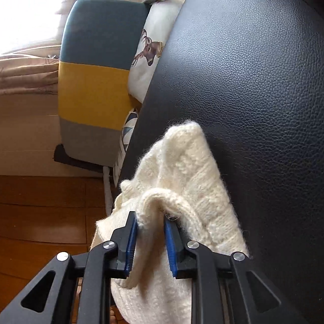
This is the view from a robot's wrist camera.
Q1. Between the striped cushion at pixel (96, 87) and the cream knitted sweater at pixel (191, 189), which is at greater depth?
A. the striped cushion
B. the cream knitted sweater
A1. A

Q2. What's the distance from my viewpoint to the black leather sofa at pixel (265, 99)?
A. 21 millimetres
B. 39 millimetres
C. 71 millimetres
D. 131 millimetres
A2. C

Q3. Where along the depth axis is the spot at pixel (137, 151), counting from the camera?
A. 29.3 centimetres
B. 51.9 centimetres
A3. A

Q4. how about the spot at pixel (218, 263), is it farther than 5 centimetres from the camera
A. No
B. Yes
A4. B

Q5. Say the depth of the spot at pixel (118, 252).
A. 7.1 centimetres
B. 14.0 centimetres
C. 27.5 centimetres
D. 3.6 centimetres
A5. A

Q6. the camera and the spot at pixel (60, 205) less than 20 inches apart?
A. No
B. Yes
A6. A

